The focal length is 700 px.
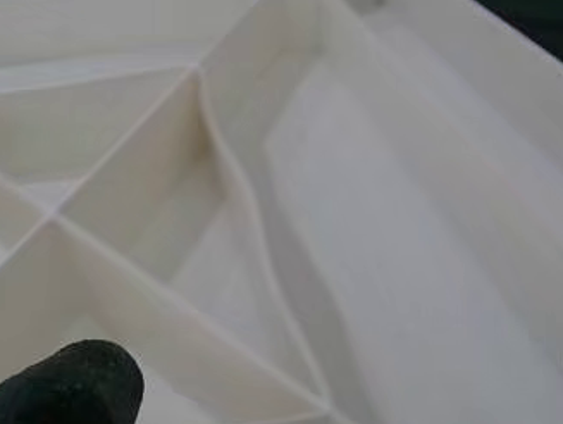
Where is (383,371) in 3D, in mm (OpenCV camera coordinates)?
(23, 36, 158)

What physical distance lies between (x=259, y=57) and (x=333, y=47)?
0.032m

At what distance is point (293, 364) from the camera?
0.158 meters

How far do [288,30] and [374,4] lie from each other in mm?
52

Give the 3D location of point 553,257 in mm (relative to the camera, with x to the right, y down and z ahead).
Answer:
(66, 11, 168)

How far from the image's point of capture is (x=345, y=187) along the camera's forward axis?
219mm

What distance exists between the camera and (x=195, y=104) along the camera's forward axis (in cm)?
22.3

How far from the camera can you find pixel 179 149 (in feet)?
0.726

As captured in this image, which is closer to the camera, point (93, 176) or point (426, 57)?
point (93, 176)

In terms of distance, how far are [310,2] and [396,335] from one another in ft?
0.539

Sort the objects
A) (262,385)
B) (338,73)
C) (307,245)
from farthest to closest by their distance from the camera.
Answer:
(338,73) > (307,245) > (262,385)

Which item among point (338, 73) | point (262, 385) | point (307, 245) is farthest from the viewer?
point (338, 73)

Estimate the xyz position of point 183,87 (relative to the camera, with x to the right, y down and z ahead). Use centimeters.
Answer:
(-2.9, -3.7, 21.6)

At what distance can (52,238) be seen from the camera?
17.1 cm

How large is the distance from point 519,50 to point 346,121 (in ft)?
0.204

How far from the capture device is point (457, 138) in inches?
8.20

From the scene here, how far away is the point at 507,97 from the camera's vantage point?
23.3cm

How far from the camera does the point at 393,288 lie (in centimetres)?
18.0

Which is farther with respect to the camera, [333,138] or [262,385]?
[333,138]

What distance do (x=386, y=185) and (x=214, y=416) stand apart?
95mm

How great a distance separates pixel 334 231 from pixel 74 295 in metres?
0.073

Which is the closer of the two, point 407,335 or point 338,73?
point 407,335

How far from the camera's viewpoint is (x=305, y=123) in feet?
0.834
